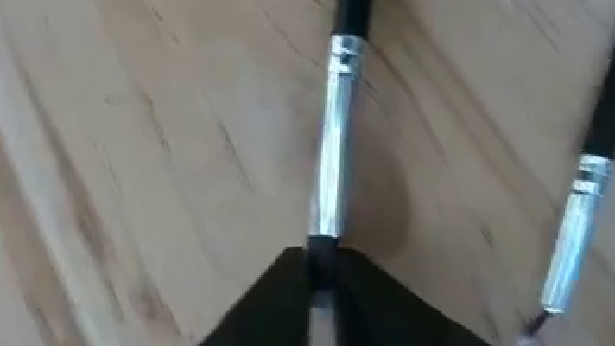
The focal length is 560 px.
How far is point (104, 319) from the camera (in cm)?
11.6
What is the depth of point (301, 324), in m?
0.074
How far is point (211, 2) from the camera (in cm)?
12.8
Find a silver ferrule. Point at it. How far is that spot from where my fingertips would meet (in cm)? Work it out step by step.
Where the fingertips would meet: at (330, 279), depth ≈ 11.0 cm
Silver ferrule: at (595, 166), depth ≈ 10.6 cm
Forward = object depth − fingertip depth = 10.6 − 11.0 = -0.4 cm
Right of the fingertips ≈ 5.0 cm
Down from the fingertips ≈ -2.2 cm
Distance = √(forward² + right² + down²) = √((-0.4)² + 5.0² + (-2.2)²) = 5.5 cm
